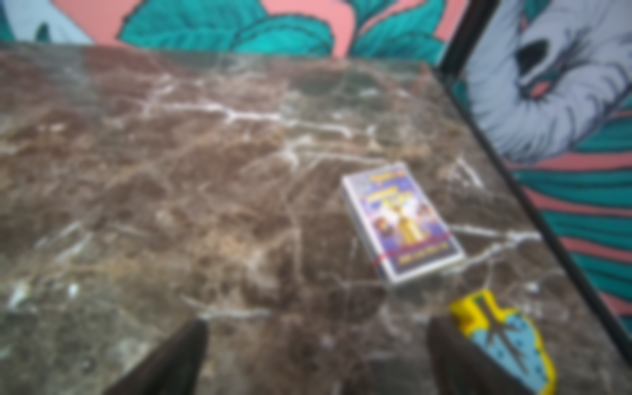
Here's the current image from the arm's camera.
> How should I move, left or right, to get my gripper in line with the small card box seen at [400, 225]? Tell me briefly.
Right!
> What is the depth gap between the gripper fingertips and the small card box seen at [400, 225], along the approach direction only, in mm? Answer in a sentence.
It's 79 millimeters.
